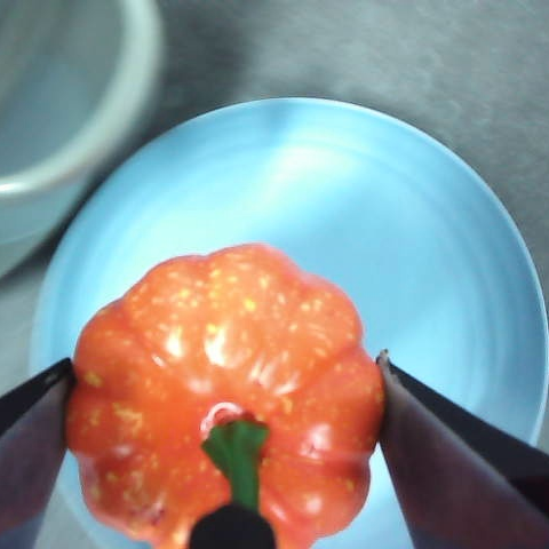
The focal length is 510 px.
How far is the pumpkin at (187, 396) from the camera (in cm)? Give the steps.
True size ≈ 6.8 cm
Edges: (73, 396), (382, 396)
Size in the image = 382 − 73 = 309 px
Depth = focal length × true size / size in the image = 510 × 6.8 / 309 = 11.2 cm
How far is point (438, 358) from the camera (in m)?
0.23
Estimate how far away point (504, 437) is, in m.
0.09
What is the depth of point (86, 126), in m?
0.24
